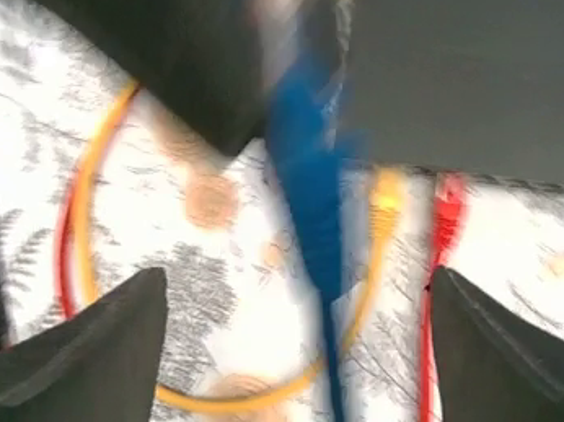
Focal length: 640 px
Operator: Range to the spot at (406,217), in m? Just the number.
Robot: 0.306
Operator: Checking: how far is the spot at (116,184) from my camera right now, in m? Just the number.
Robot: 0.332
Operator: is the spot at (258,18) nearer to camera compared to the spot at (124,142)
Yes or no?
Robot: Yes.
Operator: Report the depth value at the spot at (171,222). Give it in m. Just the number.
Robot: 0.324
